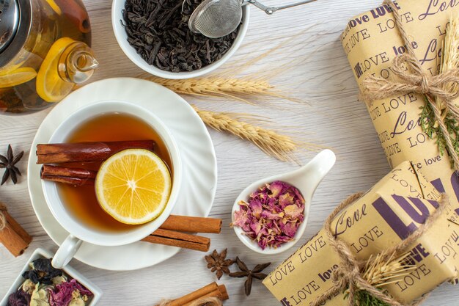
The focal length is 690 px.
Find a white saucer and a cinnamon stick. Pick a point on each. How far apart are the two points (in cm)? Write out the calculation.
White saucer: at (185, 142), depth ≈ 53.2 cm
Cinnamon stick: at (86, 150), depth ≈ 50.6 cm
Gap in the image plane ≈ 7.1 cm
Depth gap = 53.2 - 50.6 = 2.6 cm
Distance = sqrt(gap in the image plane^2 + depth gap^2) = sqrt(7.1^2 + 2.6^2) = 7.6 cm
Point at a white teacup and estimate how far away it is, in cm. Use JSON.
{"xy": [94, 231], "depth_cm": 49.1}
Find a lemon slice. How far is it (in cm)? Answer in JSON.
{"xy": [133, 186], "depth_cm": 50.5}
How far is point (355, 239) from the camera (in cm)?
47.0
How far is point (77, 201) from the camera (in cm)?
51.1
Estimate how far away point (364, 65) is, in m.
0.524
